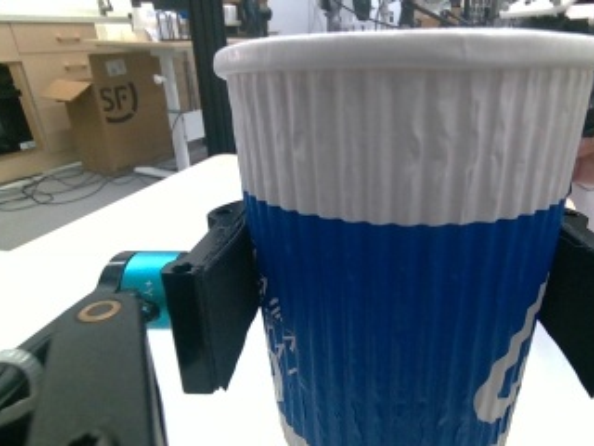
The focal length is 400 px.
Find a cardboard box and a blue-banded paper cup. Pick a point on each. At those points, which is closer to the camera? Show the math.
Cardboard box: pixel (116, 103), depth: about 215.5 cm
Blue-banded paper cup: pixel (407, 129), depth: about 5.8 cm
Compare the depths: 5.8 < 215.5
Answer: blue-banded paper cup
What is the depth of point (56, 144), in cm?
233.9
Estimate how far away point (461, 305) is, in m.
0.069
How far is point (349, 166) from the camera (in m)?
0.061
